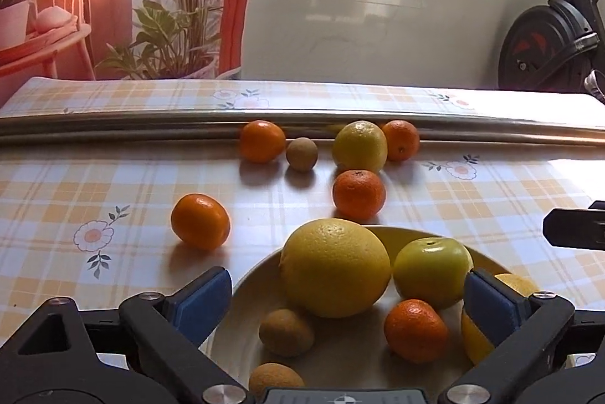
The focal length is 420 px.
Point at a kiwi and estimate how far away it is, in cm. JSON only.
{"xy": [302, 153], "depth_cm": 33.9}
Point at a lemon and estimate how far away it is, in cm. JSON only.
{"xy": [359, 145], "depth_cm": 33.2}
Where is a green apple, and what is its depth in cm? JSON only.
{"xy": [432, 271], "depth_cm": 22.0}
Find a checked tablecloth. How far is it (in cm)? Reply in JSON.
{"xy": [49, 199], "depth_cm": 26.9}
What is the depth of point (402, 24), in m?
1.454
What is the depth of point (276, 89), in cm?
47.7
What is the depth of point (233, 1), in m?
1.058
